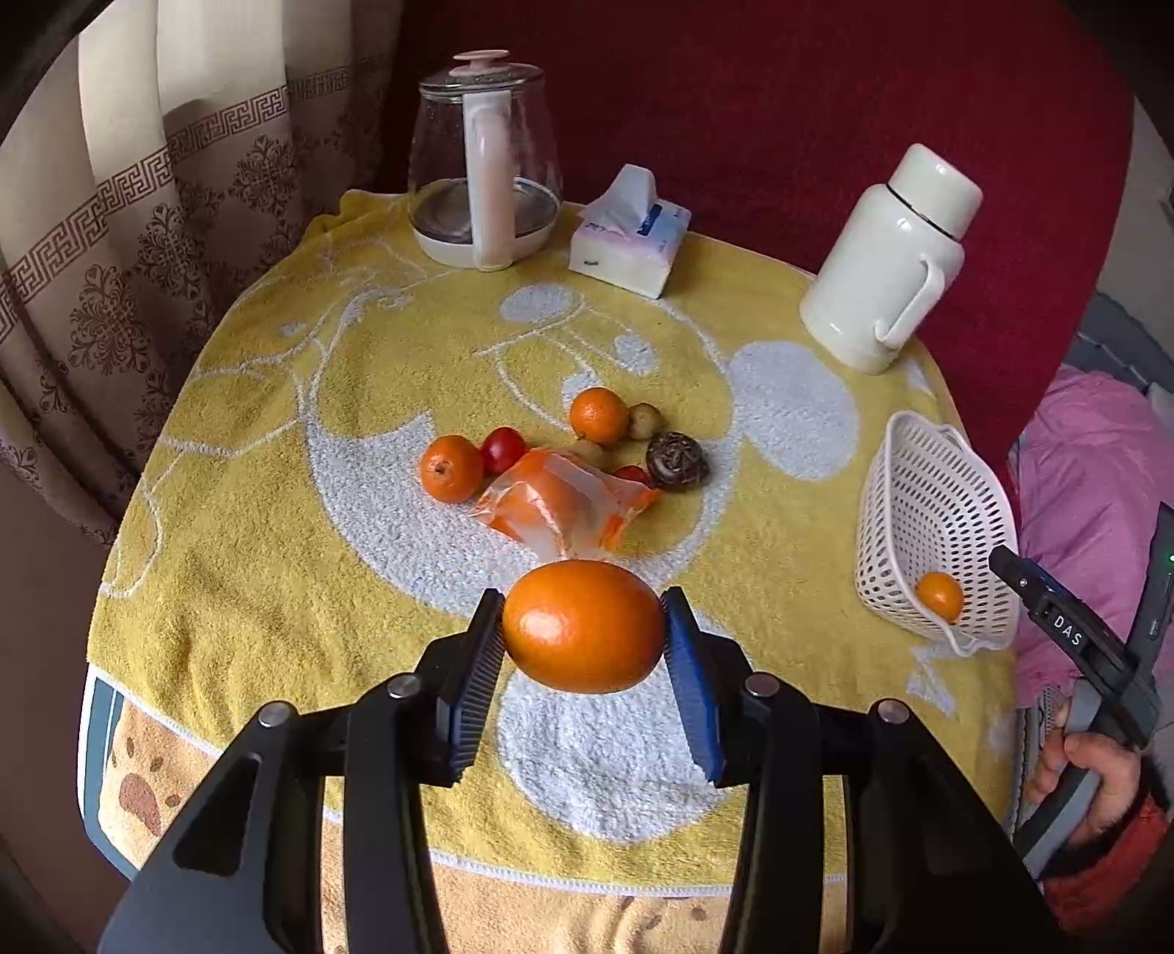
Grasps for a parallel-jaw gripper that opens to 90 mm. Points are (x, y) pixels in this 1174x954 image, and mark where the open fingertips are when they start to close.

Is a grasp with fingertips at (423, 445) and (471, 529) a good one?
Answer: No

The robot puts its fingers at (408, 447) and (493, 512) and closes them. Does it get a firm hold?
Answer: No

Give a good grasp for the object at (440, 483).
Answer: [[429, 532], [466, 431]]

